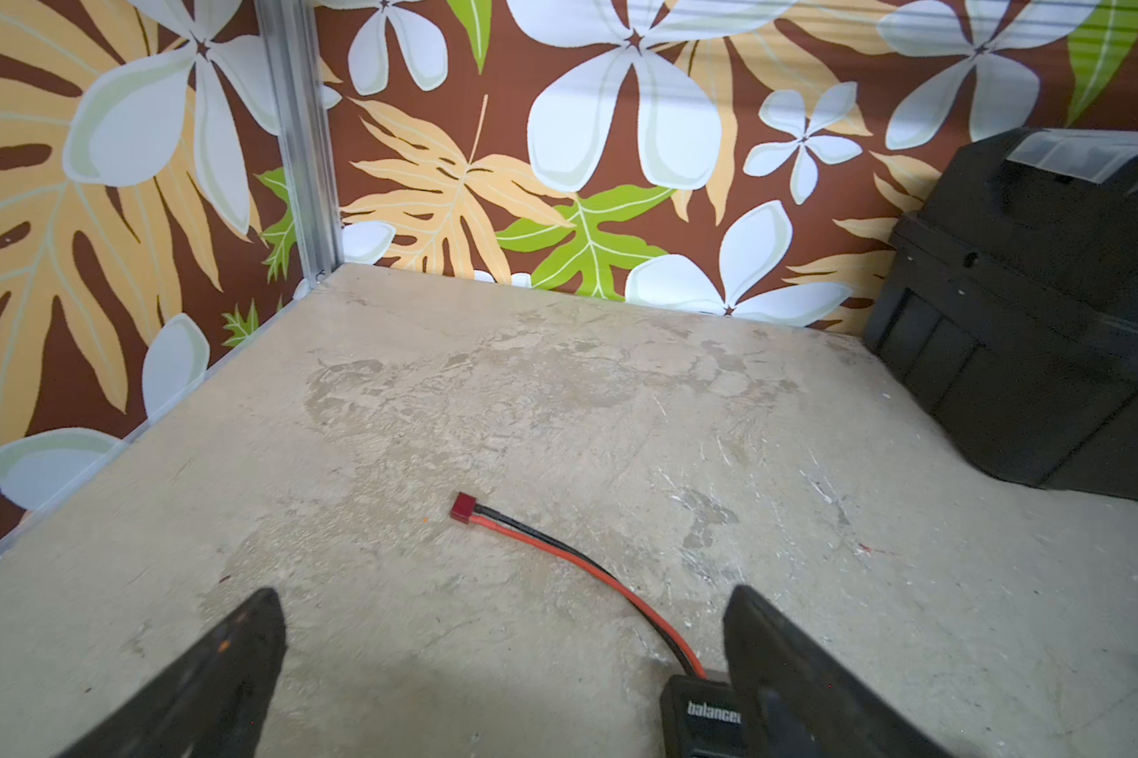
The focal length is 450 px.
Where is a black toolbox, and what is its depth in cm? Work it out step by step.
Location: (1002, 340)
Endpoints: (1007, 133), (1007, 479)
Size in the image = 479 - 133 = 346 px
Physical size ~ 22.8 cm
Depth = focal length * physical size / size in the image = 450 * 22.8 / 346 = 29.7 cm
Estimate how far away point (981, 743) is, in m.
0.182
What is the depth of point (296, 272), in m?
0.519
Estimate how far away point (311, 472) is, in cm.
27.1
